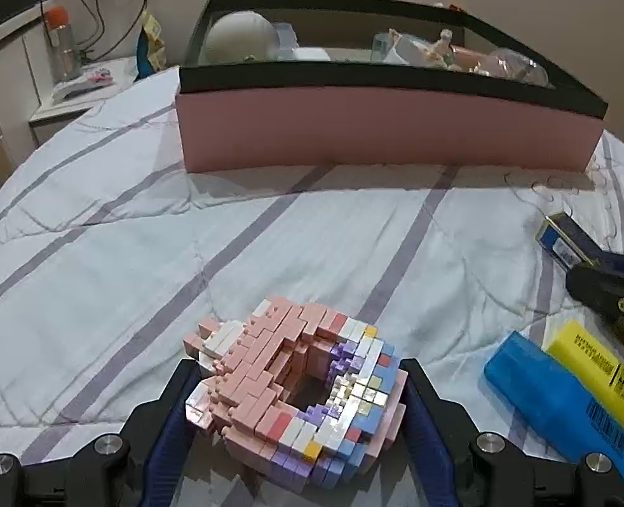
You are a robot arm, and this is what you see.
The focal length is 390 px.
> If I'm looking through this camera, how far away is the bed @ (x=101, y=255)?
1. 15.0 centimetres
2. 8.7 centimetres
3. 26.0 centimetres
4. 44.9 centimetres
1. 15.0 centimetres
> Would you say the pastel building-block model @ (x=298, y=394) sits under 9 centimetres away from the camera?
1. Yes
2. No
2. No
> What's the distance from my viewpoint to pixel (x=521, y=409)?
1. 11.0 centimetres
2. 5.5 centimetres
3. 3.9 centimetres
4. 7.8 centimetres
1. 11.0 centimetres
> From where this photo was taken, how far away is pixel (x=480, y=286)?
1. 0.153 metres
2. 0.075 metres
1. 0.153 metres
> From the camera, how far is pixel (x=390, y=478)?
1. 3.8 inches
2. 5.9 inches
1. 3.8 inches
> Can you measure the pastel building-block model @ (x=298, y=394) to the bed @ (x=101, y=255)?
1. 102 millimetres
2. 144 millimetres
1. 102 millimetres
